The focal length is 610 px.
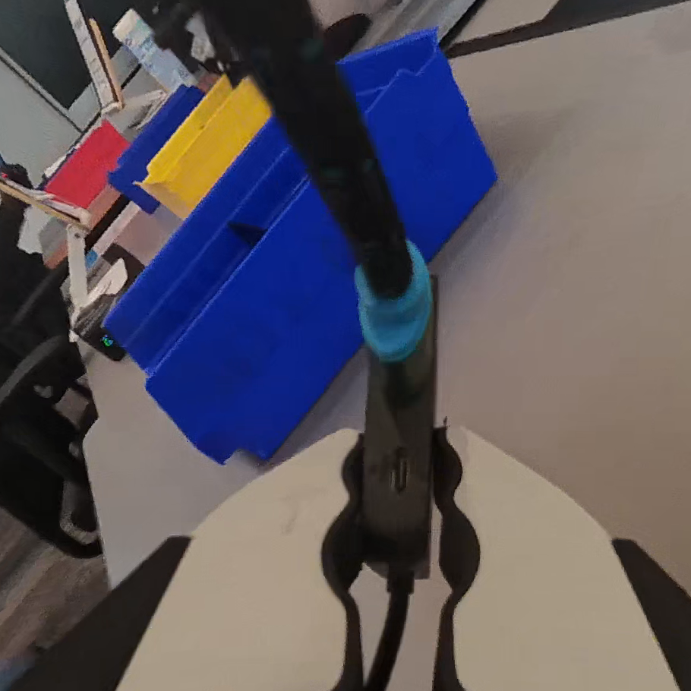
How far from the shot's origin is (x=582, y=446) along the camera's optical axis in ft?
0.85

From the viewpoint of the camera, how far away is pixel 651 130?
1.244 feet

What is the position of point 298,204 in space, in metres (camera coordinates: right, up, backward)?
(-0.025, 0.078, -0.398)

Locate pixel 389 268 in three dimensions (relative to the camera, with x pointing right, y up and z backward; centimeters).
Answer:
(0.7, 1.0, -9.2)

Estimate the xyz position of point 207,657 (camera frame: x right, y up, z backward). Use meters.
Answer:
(-0.017, -0.038, -0.070)

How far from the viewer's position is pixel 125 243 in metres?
1.55

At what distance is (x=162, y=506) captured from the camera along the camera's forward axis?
50.8 cm

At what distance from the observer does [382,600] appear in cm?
27.5

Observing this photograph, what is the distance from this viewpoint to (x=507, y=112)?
0.53m

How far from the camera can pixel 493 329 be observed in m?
0.36

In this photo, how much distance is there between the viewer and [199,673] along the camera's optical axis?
2.66 inches

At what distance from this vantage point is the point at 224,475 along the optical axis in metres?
0.47
